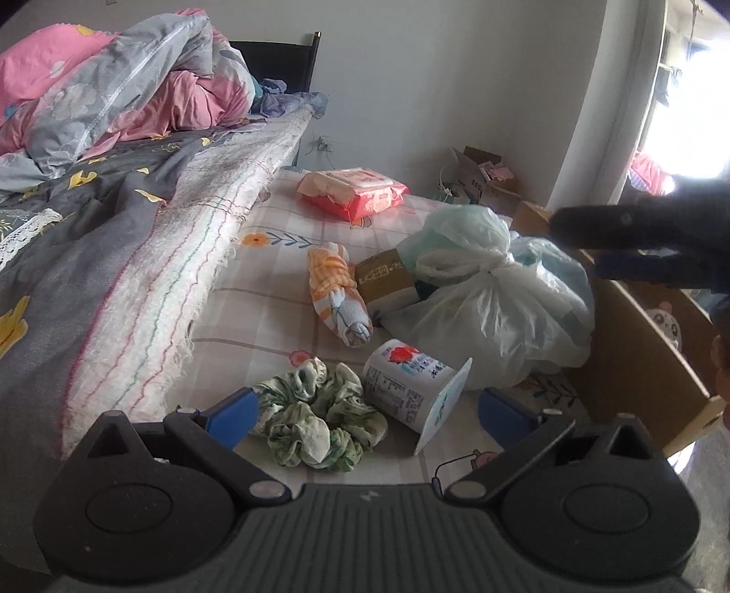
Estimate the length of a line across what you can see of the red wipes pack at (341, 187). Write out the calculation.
Actual span ≈ 15.5 cm
Edges: (307, 172), (388, 208)
Span in pixels = √((388 - 307)² + (208 - 172)²) = 89 px
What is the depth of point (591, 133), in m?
1.357
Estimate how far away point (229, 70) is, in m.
0.815
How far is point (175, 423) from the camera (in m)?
0.080
